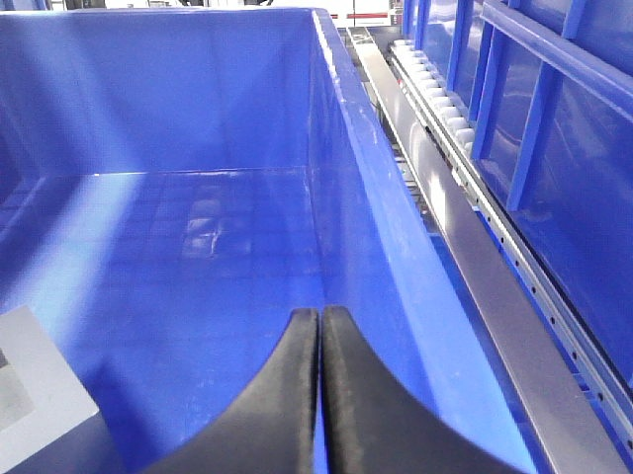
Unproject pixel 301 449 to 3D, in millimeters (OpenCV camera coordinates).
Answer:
(-2, 29, 63)

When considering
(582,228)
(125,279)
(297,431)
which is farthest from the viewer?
(125,279)

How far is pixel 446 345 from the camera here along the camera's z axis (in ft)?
0.45

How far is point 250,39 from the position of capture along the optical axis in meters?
0.47

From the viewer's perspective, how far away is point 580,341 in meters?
0.36

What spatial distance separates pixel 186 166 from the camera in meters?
0.54

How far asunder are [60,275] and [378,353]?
32.3 cm

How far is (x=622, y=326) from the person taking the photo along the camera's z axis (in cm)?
32.9

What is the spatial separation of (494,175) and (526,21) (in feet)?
0.53

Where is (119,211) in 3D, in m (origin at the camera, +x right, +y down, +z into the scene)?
(-0.194, -0.009, 0.487)

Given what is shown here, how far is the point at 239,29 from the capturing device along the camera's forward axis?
46.5cm

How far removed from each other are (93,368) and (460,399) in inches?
11.21

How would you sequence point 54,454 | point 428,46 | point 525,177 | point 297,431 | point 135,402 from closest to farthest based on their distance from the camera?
point 297,431 → point 54,454 → point 135,402 → point 525,177 → point 428,46

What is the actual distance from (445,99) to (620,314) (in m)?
0.46

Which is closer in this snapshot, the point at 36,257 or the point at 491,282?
the point at 491,282

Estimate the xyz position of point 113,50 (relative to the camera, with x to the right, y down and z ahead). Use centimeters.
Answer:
(-19.2, -16.2, 46.7)

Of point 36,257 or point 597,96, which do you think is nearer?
point 597,96

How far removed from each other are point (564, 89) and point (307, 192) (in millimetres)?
251

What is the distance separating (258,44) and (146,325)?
28.0 centimetres

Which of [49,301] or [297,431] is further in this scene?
[49,301]

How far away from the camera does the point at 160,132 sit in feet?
1.70

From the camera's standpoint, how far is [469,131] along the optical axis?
63.6 centimetres

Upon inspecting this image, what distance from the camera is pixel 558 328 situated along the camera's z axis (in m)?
0.39
